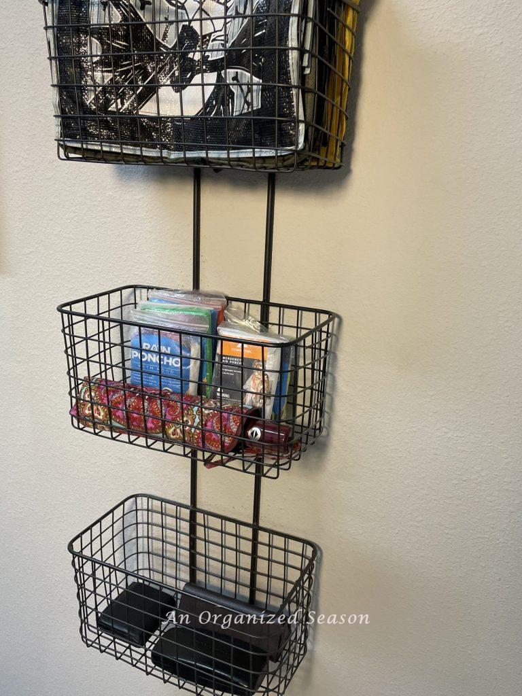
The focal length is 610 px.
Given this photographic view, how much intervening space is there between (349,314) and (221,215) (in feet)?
0.87

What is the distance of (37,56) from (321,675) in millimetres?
1220

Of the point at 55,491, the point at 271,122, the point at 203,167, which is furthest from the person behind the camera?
the point at 55,491

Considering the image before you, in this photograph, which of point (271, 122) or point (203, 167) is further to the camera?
point (203, 167)

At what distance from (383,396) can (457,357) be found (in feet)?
0.42

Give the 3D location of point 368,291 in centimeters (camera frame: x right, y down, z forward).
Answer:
(16, -8, 92)

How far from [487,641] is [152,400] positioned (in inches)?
25.5

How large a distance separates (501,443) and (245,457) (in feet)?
1.21

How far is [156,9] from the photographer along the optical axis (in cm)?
79

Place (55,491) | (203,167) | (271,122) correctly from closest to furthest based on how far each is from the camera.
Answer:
(271,122), (203,167), (55,491)

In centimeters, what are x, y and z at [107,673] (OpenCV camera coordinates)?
(-35, 74, 140)

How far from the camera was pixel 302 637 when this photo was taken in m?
1.06

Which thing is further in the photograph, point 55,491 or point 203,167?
point 55,491

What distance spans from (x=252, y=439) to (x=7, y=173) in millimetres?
729

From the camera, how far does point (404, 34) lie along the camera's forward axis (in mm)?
814

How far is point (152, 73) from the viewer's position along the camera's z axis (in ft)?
2.66

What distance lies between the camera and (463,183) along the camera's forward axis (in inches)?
32.7

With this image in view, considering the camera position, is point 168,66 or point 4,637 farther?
point 4,637

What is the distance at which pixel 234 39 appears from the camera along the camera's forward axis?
0.75 metres

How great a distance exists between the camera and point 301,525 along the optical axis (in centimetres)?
107

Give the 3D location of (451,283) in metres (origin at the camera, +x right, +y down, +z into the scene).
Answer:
(0.27, -0.09, 0.87)

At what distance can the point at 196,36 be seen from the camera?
2.54 feet

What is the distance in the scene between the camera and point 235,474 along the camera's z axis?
1114mm
